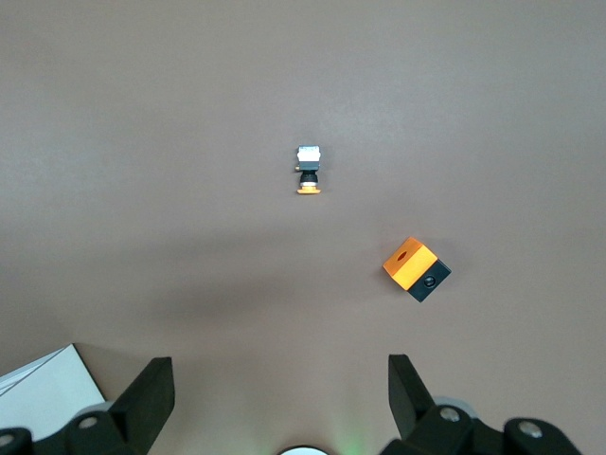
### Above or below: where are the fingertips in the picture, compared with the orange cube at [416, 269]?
below

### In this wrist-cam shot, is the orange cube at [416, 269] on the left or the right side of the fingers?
right

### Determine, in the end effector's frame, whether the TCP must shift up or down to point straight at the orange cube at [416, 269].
down

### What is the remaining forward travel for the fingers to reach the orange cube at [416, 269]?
approx. 0.404 m

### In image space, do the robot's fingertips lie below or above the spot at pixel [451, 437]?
above

